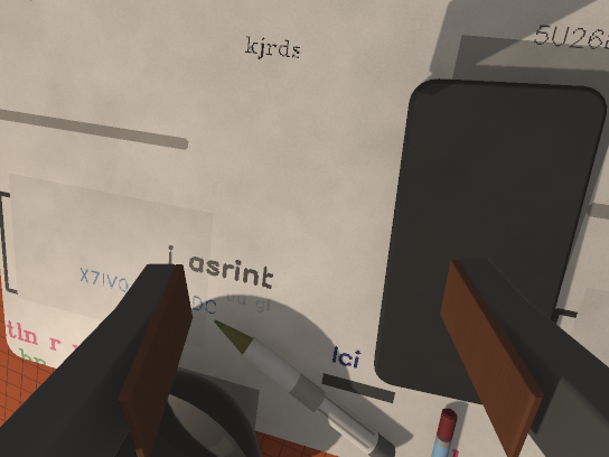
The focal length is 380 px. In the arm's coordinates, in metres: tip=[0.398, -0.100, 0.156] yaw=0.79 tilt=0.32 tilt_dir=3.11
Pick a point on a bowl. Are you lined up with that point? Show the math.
Bowl: pixel (194, 429)
Where the gripper would land: (341, 215)
Gap right in the image ≈ -0.087 m
Gap up in the image ≈ -0.138 m
Image right, in the arm's axes = (cos(yaw), sin(yaw)) = (cos(0.79), sin(0.79)) = (0.704, 0.710)
Image up, in the arm's axes = (-sin(yaw), cos(yaw)) = (-0.710, 0.704)
Move = gap right × image right + gap up × image up = -0.087 × (0.704, 0.710) + (-0.138) × (-0.710, 0.704) = (0.037, -0.159) m
New position = tip + move = (0.398, -0.100) + (0.037, -0.159) = (0.435, -0.259) m
Length of the move = √(0.037² + (-0.159)²) = 0.163 m
Lined up (within 0.02 m)? 0.163 ≥ 0.02, so no
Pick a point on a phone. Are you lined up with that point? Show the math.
Phone: pixel (480, 203)
Where the gripper would land: (341, 215)
Gap right in the image ≈ 0.059 m
Gap up in the image ≈ 0.010 m
Image right, in the arm's axes = (cos(yaw), sin(yaw)) = (cos(0.79), sin(0.79)) = (0.704, 0.710)
Image up, in the arm's axes = (-sin(yaw), cos(yaw)) = (-0.710, 0.704)
Move = gap right × image right + gap up × image up = 0.059 × (0.704, 0.710) + 0.010 × (-0.710, 0.704) = (0.034, 0.049) m
New position = tip + move = (0.398, -0.100) + (0.034, 0.049) = (0.432, -0.051) m
Length of the move = √(0.034² + 0.049²) = 0.060 m
Lined up (within 0.02 m)? 0.060 ≥ 0.02, so no
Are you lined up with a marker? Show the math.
Marker: pixel (309, 393)
Where the gripper would land: (341, 215)
Gap right in the image ≈ -0.015 m
Gap up in the image ≈ -0.095 m
Image right, in the arm's axes = (cos(yaw), sin(yaw)) = (cos(0.79), sin(0.79)) = (0.704, 0.710)
Image up, in the arm's axes = (-sin(yaw), cos(yaw)) = (-0.710, 0.704)
Move = gap right × image right + gap up × image up = -0.015 × (0.704, 0.710) + (-0.095) × (-0.710, 0.704) = (0.057, -0.078) m
New position = tip + move = (0.398, -0.100) + (0.057, -0.078) = (0.455, -0.178) m
Length of the move = √(0.057² + (-0.078)²) = 0.097 m
Lined up (within 0.02 m)? 0.097 ≥ 0.02, so no
